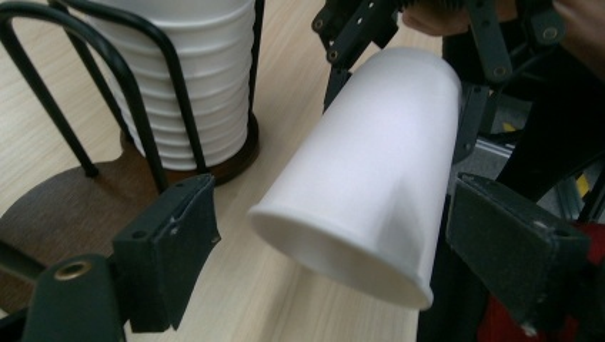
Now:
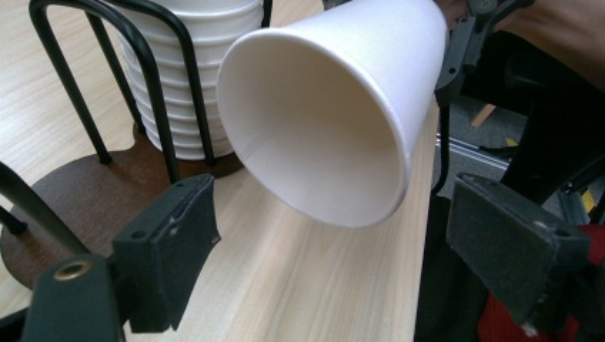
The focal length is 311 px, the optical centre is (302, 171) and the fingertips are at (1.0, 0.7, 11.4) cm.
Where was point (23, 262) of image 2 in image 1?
[6, 290]
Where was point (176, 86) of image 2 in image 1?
[162, 98]
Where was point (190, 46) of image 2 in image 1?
[175, 58]
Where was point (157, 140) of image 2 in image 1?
[143, 150]
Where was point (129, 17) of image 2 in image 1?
[104, 31]
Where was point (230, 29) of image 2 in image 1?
[219, 38]
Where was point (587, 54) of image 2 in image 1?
[599, 48]
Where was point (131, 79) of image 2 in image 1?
[114, 88]
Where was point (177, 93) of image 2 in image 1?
[163, 105]
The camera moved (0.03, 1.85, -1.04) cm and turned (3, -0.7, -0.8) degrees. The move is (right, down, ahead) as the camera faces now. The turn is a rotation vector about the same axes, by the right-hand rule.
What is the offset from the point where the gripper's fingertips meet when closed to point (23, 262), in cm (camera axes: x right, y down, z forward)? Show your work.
Match in image 1: (6, 290)
Lens distortion: small
Without the rotation = (6, 290) rotated by (-3, 0.7, 0.8) degrees = (5, 303)
Shift in y = 303 - 262 = 41 px
Pixels from centre = 303 - 171 = 132 px
Depth = (focal length * move down - pixels from centre * move ahead) / shift = (311 * 1.85 - 132 * (-1.04)) / 41 = (575.35 - (-137.28)) / 41 = 712.63 / 41 = 17.4 cm
Right of the camera ≈ -15.8 cm
Down from the camera ≈ 5.2 cm
From the fingertips = (right, down, depth) - fingertips = (-15.8, 5.2, 17.4) - (1.0, 0.7, 11.4) = (-16.8, 4.5, 6.0) cm
Is that point where the fingertips would close? no
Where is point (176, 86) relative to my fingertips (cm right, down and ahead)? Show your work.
Match in image 1: (162, 98)
Lens distortion: small
Without the rotation = (162, 98) rotated by (-3, 0.7, 0.8) degrees = (169, 113)
Shift in y = 113 - 86 = 27 px
Pixels from centre = 113 - 171 = -58 px
Depth = (focal length * move down - pixels from centre * move ahead) / shift = (311 * 1.85 - (-58) * (-1.04)) / 27 = (575.35 - 60.32) / 27 = 515.03 / 27 = 19.1 cm
Right of the camera = (x - centre x) * depth / focal length = (176 - 302) * 19.1 / 311 = -7.7 cm
Down from the camera = (y - centre y) * depth / focal length = (86 - 171) * 19.1 / 311 = -5.2 cm
From the fingertips = (right, down, depth) - fingertips = (-7.7, -5.2, 19.1) - (1.0, 0.7, 11.4) = (-8.7, -5.9, 7.7) cm
Is that point where the fingertips would close? no
